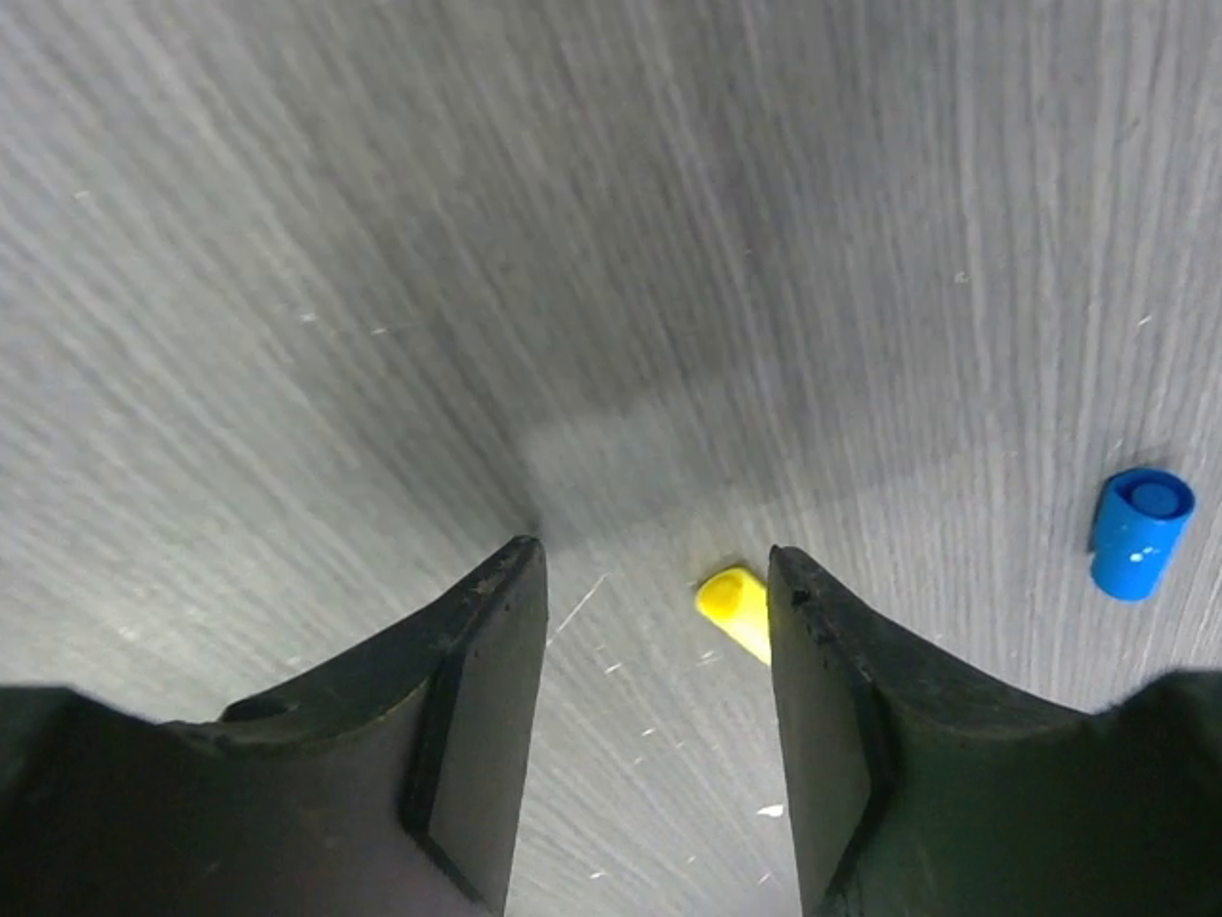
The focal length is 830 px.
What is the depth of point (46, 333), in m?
0.10
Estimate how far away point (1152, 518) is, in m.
0.17
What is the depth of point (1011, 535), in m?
0.19
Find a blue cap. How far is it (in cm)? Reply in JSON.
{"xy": [1146, 501], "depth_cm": 17.4}
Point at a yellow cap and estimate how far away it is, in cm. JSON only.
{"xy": [730, 600], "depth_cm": 17.0}
